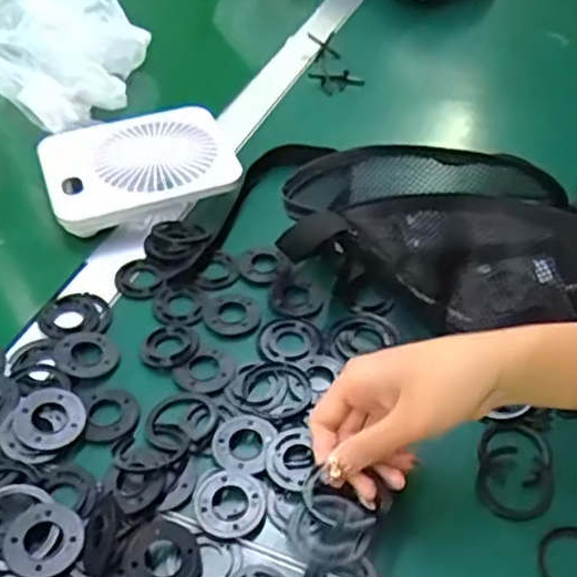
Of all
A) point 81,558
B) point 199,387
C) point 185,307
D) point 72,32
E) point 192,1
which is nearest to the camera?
point 81,558

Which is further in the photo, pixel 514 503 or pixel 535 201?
pixel 535 201

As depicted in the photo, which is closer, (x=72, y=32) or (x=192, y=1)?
(x=72, y=32)

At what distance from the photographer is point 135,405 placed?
1.579 ft

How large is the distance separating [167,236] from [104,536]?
10.77 inches

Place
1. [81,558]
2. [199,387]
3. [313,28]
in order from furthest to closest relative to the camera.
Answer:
1. [313,28]
2. [199,387]
3. [81,558]

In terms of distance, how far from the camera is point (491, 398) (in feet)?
1.279

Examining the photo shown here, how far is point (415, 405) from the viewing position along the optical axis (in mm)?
388

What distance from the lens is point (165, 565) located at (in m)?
0.410

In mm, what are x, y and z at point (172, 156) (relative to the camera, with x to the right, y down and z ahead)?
(-105, -118, 640)

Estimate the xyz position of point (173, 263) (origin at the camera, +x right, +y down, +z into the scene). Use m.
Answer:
(-0.096, -0.020, 0.583)

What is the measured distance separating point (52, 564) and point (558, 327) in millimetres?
327

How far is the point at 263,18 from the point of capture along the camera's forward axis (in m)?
1.004

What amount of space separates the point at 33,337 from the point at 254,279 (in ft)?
0.576

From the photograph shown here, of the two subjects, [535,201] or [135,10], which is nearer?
[535,201]

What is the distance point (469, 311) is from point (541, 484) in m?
0.135

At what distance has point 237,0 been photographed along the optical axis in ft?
3.304

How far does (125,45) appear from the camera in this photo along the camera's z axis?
743mm

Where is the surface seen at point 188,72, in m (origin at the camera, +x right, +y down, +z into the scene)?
(-0.204, -0.444, 1.471)

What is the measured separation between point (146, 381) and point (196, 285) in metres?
0.104

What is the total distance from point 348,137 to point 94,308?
1.248 feet

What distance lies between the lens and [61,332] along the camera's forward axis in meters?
0.524

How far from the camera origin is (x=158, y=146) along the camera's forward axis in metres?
0.649
